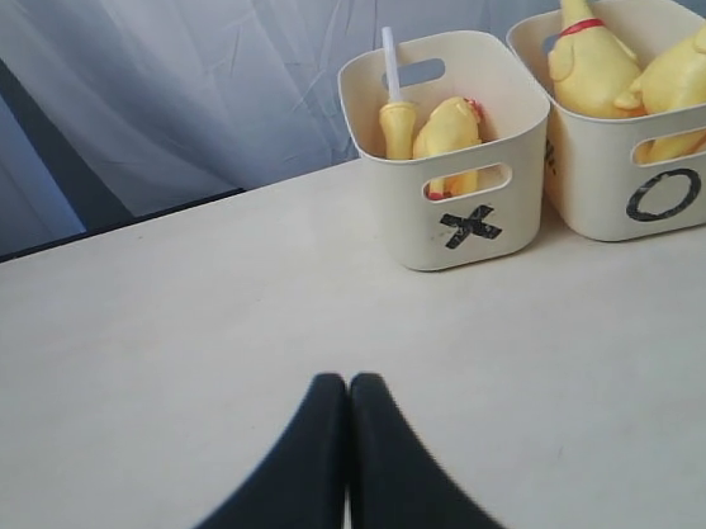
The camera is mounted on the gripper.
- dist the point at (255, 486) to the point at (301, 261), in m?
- Roughly 0.612 metres
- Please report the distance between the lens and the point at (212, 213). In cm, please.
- Roughly 79.3 centimetres
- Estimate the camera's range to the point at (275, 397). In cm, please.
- Roughly 55.4 centimetres
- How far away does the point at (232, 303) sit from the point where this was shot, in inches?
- Roughly 25.9 inches
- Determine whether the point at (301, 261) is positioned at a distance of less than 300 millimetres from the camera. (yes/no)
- No
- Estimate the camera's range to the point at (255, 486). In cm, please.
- Roughly 7.8 centimetres
